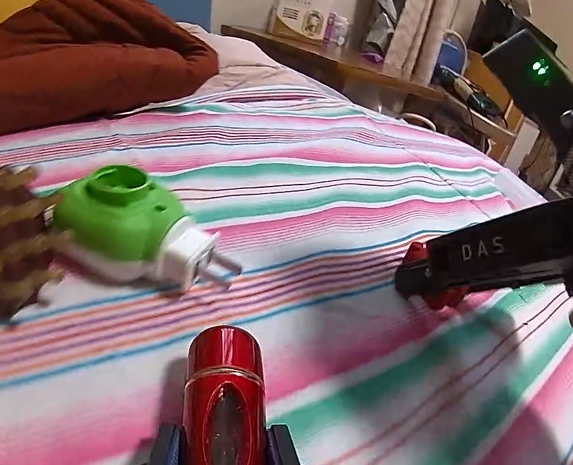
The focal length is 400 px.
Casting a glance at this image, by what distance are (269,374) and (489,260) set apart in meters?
0.095

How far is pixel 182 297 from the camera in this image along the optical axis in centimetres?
16.8

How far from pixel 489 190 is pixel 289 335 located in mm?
409

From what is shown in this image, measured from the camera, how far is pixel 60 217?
153 mm

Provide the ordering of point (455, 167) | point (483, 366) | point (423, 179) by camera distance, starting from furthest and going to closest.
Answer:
point (455, 167), point (423, 179), point (483, 366)

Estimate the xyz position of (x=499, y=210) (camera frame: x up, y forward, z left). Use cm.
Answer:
(3.8, 41.8, -24.7)

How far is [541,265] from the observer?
11.4cm

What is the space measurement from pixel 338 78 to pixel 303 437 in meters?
0.884

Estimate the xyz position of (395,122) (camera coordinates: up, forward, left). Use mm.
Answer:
(172, 578, -166)

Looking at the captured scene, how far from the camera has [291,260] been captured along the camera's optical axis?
0.215 metres

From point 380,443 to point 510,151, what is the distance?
2242 mm

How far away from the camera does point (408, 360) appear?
17.6 cm

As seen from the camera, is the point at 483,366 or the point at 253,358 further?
the point at 483,366

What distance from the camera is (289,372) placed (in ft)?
0.496

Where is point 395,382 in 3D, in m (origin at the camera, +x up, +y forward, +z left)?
(-0.063, 0.162, -0.049)

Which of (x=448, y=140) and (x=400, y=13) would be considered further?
(x=400, y=13)

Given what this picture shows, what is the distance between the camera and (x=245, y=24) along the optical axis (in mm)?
1209

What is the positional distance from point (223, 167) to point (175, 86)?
111 millimetres

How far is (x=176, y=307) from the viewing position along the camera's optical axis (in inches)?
6.41

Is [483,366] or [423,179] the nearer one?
[483,366]

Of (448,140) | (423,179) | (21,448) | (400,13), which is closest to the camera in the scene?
(21,448)

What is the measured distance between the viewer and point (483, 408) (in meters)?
0.164

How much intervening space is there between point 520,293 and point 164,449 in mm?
286
